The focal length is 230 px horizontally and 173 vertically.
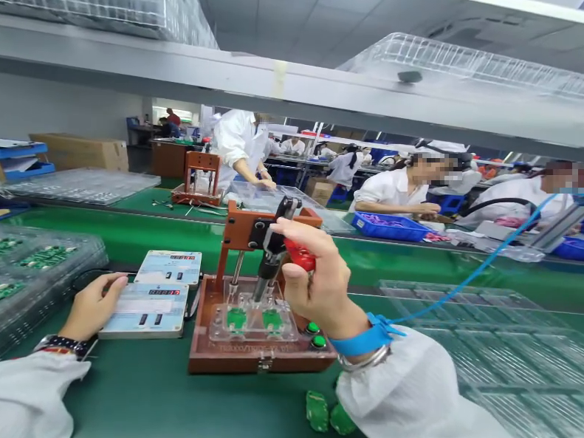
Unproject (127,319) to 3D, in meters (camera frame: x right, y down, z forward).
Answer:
(-0.253, 0.205, 0.306)

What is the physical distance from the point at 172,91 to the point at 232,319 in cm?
55.1

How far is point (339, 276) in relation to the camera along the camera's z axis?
0.188 meters

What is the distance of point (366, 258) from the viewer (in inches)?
61.93

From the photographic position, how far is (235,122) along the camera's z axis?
1205 millimetres

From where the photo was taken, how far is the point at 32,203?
25.64 inches

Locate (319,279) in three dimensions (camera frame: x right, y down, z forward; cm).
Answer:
(1.9, 6.2, 18.2)

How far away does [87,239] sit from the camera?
39.7 centimetres

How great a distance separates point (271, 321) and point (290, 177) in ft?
17.532

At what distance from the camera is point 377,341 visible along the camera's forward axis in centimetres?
21.9

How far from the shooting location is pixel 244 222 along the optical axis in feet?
0.937

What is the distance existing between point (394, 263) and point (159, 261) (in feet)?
4.683

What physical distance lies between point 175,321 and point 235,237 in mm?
210

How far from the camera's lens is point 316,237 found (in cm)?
18.0

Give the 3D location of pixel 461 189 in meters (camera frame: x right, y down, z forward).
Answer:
(3.593, -0.838, 5.835)

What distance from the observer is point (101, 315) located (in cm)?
27.7
